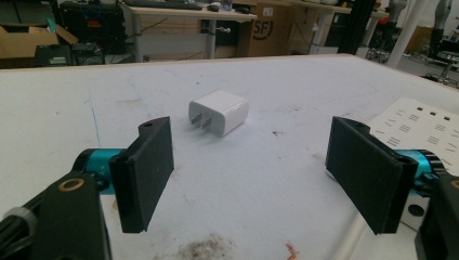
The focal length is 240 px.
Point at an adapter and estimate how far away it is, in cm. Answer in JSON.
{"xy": [219, 112], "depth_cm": 22.9}
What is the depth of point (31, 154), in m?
0.190
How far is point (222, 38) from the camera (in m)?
2.529
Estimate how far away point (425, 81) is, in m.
0.523
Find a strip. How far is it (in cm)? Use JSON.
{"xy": [419, 127], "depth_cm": 25.0}
